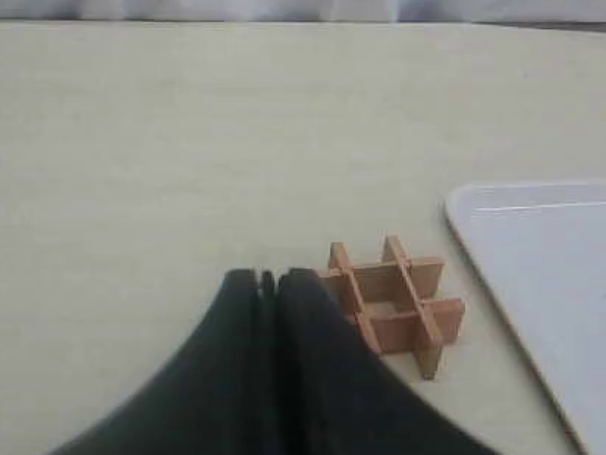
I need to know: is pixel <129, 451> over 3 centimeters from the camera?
yes
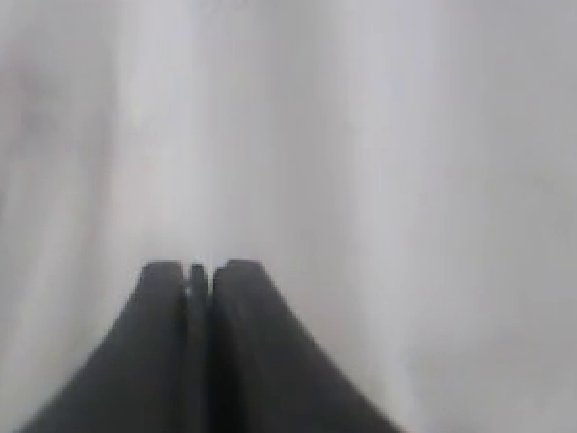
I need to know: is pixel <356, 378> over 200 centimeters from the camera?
no
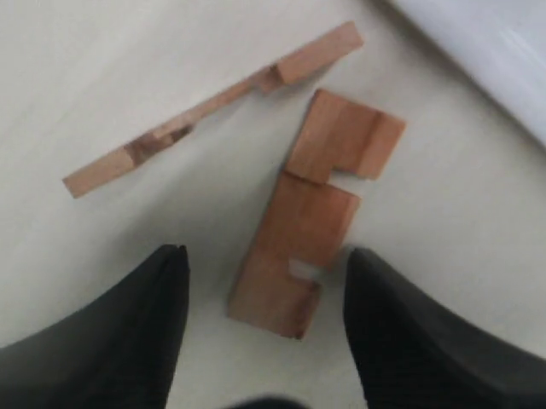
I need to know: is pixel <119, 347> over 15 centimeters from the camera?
no
